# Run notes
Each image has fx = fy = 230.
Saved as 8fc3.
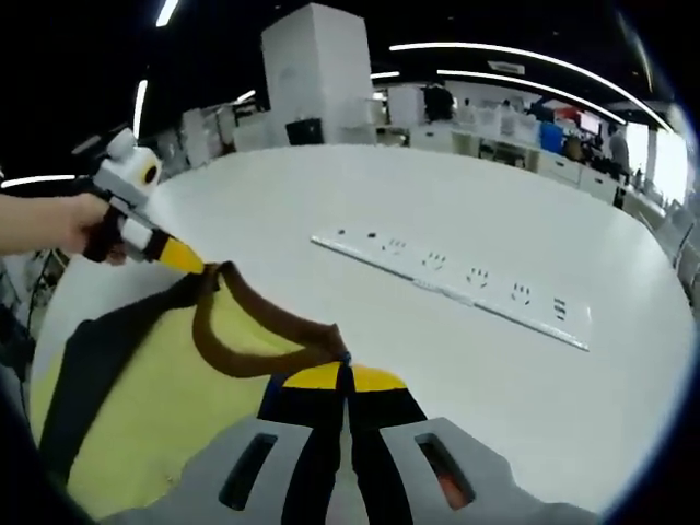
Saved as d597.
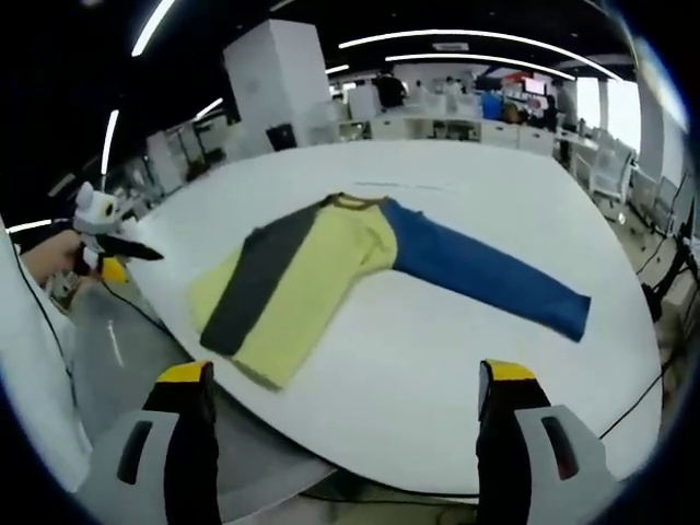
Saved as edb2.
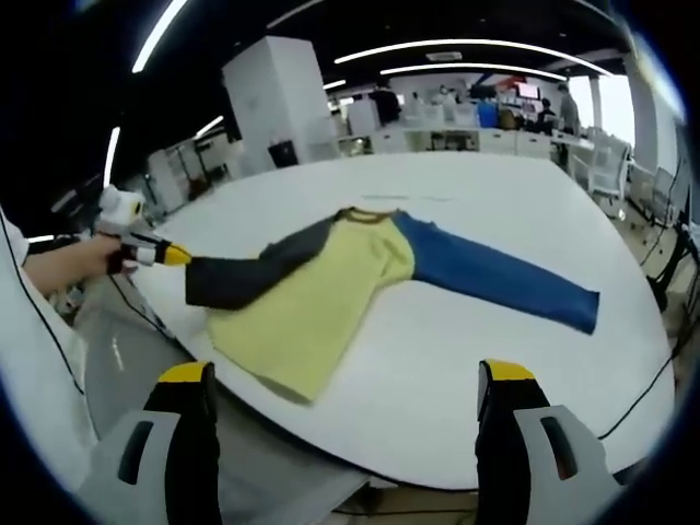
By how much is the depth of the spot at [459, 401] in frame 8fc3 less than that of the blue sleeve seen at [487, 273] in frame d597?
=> 7.1 inches
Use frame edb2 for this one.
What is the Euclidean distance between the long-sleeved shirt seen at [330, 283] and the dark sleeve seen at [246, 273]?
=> 5.7 inches
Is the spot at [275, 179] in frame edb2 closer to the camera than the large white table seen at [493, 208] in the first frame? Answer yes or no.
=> no
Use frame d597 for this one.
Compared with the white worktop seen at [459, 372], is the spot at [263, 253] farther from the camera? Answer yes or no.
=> yes
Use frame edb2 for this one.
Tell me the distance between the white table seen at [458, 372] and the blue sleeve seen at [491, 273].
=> 6.5 inches
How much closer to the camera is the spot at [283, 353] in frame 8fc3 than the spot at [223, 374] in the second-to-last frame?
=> 3.9 inches
